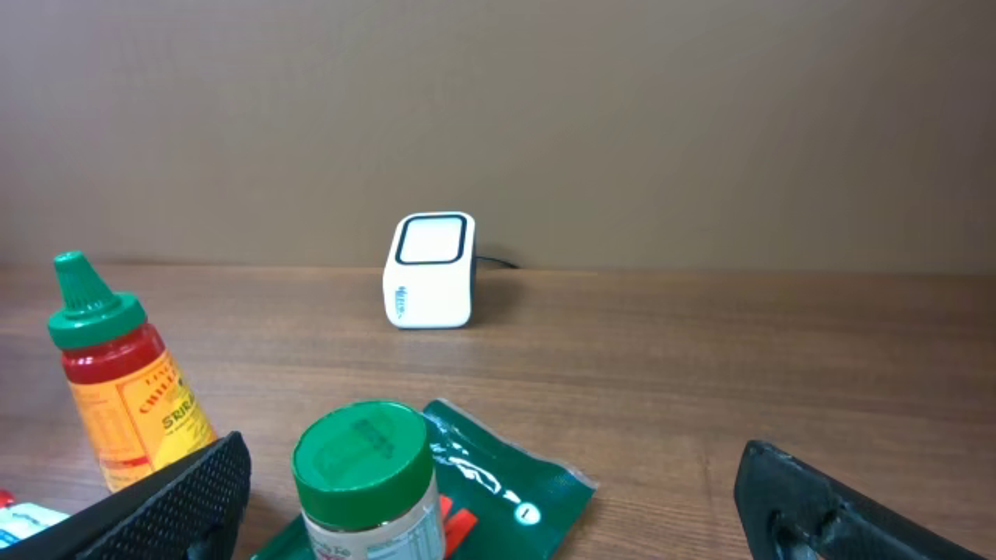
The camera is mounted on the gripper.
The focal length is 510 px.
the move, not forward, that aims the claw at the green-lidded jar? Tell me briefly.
5.6 centimetres to the left and 10.1 centimetres down.
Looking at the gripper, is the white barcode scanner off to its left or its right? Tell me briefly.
I'd say left.
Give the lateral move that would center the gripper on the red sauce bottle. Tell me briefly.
Close to 19.4 centimetres to the left.
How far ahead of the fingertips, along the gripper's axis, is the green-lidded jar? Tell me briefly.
9.0 centimetres.
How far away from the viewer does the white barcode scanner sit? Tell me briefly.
The white barcode scanner sits about 50.8 centimetres away.
